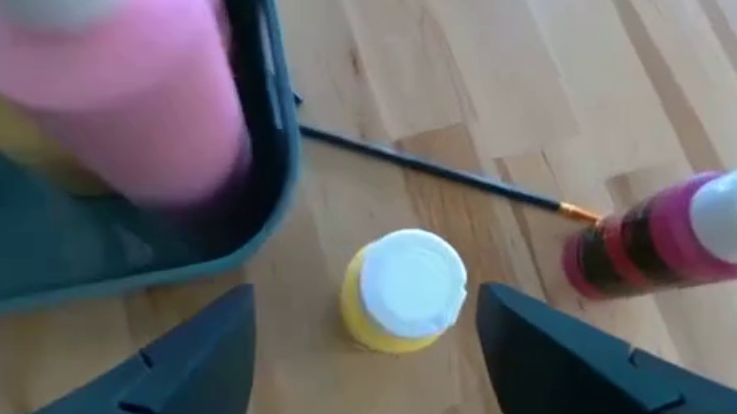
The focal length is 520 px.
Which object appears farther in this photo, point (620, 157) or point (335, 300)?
point (620, 157)

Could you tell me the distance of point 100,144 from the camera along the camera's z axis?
11.0 centimetres

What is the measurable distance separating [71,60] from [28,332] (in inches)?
6.48

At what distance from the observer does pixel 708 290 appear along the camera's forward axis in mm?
241

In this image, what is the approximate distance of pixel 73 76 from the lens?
92 millimetres

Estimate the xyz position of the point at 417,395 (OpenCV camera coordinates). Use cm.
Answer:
(2.0, 7.8, 21.6)

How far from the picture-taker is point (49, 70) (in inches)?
3.56

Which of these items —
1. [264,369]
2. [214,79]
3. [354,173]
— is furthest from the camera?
[354,173]

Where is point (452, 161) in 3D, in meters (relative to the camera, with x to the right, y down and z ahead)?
(0.038, -0.021, 0.245)

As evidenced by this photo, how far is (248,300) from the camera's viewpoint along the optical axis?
94 millimetres

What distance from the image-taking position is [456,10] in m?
0.27

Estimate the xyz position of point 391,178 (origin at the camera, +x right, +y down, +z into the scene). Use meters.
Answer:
(0.010, -0.013, 0.240)

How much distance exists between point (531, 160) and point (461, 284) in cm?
13.8

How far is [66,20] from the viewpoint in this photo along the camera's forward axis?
0.09 metres

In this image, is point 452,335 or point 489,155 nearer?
point 452,335

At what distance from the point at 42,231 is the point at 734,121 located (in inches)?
12.80

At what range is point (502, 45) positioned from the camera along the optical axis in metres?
0.26

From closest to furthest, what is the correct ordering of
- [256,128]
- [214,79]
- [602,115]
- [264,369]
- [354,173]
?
[214,79]
[256,128]
[264,369]
[354,173]
[602,115]

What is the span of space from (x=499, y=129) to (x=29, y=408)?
236mm

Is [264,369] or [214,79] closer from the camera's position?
[214,79]

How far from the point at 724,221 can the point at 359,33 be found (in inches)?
6.80

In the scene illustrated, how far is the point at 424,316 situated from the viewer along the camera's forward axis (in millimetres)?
125

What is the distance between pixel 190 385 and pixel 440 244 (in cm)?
7.8
